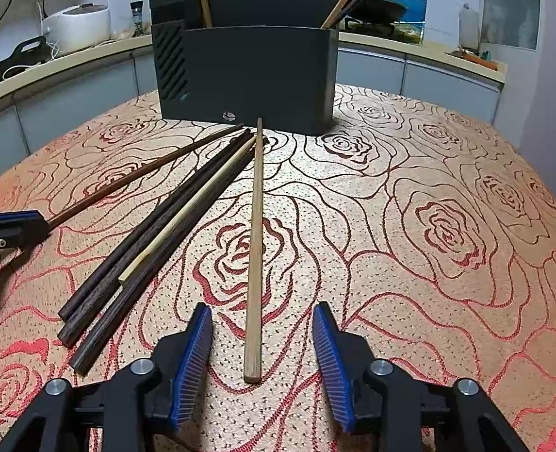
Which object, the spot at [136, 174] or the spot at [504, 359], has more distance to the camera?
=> The spot at [136, 174]
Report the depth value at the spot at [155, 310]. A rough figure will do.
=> 13 centimeters
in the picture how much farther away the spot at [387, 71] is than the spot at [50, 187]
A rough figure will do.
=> 72 centimeters
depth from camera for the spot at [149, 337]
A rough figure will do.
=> 12 centimeters
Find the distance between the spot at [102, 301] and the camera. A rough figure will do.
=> 13 centimeters
